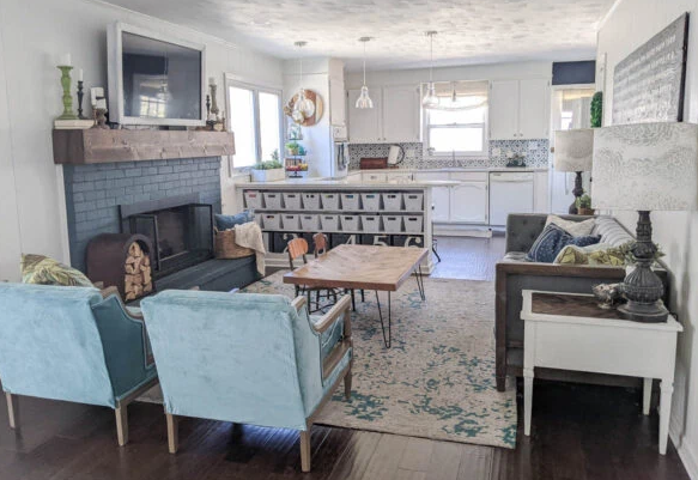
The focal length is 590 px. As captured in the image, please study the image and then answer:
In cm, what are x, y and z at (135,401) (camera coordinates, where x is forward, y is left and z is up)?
(339, 122, -92)

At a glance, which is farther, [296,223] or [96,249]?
[296,223]

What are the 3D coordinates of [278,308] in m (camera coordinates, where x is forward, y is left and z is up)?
(2.36, 0.28, -0.27)

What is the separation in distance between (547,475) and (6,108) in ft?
12.6

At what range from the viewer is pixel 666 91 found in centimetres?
320

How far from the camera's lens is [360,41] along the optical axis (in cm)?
674

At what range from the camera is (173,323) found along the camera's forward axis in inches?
99.4

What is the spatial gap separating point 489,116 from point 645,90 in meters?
5.57

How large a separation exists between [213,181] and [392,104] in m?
4.24

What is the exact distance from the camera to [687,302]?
2697 mm

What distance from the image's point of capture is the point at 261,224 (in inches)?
274

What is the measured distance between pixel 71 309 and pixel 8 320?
390 millimetres

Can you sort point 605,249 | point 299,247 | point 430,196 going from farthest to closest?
1. point 430,196
2. point 299,247
3. point 605,249

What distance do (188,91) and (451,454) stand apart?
162 inches

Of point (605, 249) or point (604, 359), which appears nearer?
point (604, 359)

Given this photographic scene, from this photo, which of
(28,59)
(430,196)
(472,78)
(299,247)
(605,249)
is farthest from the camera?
(472,78)

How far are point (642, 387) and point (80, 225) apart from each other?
12.7 ft

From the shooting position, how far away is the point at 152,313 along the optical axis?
8.33ft

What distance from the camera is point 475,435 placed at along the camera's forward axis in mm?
2896

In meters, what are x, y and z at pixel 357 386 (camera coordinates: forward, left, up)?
(3.49, -0.05, -0.86)

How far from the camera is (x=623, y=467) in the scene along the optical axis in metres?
2.60

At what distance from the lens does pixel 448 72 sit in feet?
30.6

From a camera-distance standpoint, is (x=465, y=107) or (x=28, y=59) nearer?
(x=28, y=59)
